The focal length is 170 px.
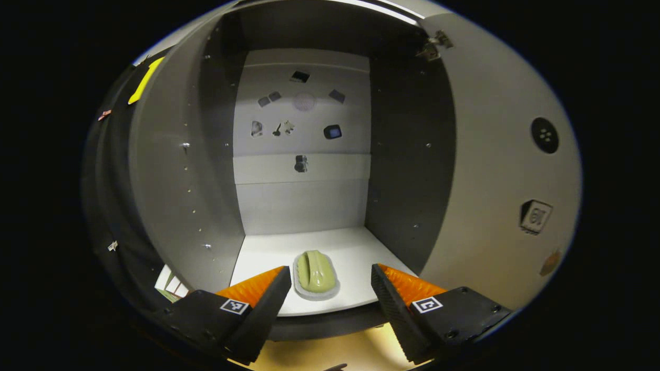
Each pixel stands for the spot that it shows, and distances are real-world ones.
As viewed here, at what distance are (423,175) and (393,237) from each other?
0.582ft

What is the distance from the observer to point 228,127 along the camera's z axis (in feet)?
1.01

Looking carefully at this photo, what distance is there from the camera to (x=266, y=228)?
419 mm

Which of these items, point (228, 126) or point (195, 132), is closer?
point (195, 132)

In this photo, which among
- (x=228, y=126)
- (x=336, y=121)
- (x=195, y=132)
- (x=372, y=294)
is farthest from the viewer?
(x=336, y=121)

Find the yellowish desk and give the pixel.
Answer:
[336,353]

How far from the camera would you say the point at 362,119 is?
1.369 ft

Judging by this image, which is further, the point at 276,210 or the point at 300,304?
the point at 276,210

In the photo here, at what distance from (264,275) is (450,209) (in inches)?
9.40

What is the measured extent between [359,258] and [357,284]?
0.267 feet

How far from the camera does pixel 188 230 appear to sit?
148 mm

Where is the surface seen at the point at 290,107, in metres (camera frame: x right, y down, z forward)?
(-0.098, -0.223, 0.375)

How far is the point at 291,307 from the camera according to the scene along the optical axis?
0.622 ft

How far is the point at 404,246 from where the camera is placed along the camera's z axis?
0.30 m

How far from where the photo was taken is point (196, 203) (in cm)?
17.8

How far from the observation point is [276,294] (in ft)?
0.32

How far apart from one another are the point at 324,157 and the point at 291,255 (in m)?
0.28

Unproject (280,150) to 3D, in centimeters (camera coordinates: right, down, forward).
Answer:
(-12.2, -9.9, 39.3)

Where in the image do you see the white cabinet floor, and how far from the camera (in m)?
(351, 253), 0.350 m
